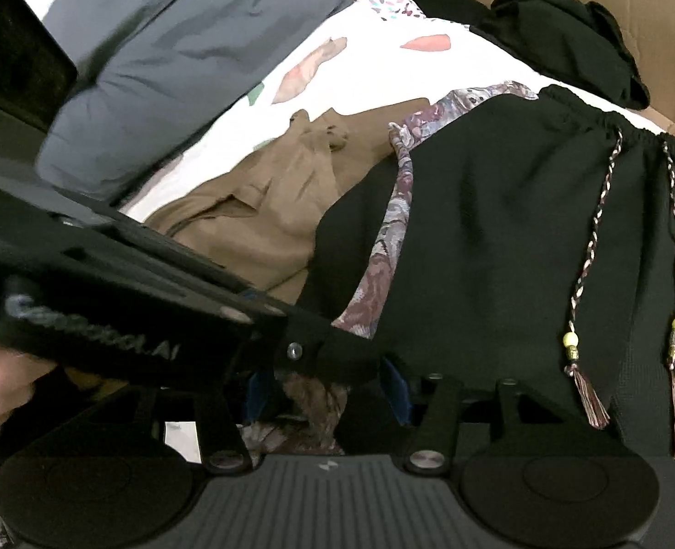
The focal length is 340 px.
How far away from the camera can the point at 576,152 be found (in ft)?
0.86

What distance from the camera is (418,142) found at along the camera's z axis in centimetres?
30.7

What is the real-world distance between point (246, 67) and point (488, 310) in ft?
1.75

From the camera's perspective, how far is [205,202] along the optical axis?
34.3 centimetres

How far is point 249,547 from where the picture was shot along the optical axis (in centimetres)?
3.5

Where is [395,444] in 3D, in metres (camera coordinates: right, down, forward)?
(0.037, 0.106, 0.192)

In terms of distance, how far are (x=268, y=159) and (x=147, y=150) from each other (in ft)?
1.03

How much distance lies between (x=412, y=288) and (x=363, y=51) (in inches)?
16.18

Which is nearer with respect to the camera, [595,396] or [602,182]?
[595,396]

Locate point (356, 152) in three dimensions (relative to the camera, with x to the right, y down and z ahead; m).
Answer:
(0.021, -0.134, 0.356)

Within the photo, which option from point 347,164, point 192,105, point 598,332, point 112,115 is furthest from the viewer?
point 192,105

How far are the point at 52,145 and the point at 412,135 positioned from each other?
0.56m

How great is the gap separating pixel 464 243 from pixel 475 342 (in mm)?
79

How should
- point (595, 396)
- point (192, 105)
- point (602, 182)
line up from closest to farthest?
point (595, 396)
point (602, 182)
point (192, 105)

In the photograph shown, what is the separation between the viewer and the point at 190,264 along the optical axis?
11.0cm

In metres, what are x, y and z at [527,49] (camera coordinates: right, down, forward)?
(0.290, -0.342, 0.370)

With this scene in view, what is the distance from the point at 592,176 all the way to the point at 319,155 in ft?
0.89

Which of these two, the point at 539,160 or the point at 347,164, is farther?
the point at 347,164

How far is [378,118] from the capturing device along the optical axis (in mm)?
389

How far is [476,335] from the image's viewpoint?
217 mm

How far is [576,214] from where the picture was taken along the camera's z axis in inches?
9.45

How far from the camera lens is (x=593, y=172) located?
0.25 m

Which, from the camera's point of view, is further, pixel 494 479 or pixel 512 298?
pixel 512 298
